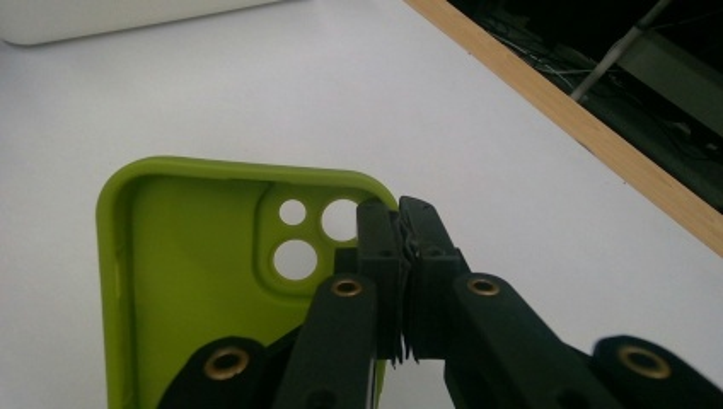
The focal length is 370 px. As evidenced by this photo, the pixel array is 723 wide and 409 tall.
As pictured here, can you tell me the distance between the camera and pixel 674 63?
1.34 m

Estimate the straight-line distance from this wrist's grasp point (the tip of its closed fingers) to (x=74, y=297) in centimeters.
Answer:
17.3

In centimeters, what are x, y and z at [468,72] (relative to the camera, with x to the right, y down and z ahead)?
(10.9, -13.4, 37.5)

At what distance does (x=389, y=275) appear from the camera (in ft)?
0.25

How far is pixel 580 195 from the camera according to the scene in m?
0.32

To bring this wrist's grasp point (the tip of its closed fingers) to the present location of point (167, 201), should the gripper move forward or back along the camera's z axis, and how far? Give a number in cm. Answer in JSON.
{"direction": "back", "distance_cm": 2.0}

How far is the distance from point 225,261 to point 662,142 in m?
2.06

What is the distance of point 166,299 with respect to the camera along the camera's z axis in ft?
0.33

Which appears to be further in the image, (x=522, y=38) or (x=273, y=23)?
(x=522, y=38)

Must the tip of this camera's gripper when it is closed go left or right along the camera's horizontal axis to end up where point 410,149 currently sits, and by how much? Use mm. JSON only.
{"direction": "right", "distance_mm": 31}

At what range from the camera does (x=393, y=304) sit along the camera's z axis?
7.5cm

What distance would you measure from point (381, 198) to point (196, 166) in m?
0.05

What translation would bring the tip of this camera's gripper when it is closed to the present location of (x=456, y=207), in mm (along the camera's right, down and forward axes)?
(62, -4, 164)

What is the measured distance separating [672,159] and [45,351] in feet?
6.71

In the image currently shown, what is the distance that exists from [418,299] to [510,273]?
20.4cm

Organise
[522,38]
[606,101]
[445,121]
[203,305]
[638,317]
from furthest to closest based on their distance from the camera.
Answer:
1. [522,38]
2. [606,101]
3. [445,121]
4. [638,317]
5. [203,305]

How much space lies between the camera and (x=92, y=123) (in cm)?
23.9

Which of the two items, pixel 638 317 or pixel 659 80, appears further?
pixel 659 80

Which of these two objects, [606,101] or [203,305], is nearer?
[203,305]

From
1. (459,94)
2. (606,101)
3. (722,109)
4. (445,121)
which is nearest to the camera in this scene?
(445,121)

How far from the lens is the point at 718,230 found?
364mm

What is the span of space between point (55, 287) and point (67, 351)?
3.4cm

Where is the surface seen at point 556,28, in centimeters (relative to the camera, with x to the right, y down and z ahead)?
(97.6, -87.8, 183.2)

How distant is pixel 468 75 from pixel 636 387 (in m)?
0.36

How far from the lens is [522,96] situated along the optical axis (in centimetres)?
40.5

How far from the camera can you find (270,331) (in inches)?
4.30

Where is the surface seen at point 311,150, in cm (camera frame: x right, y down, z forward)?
(-3.6, -3.9, 27.1)
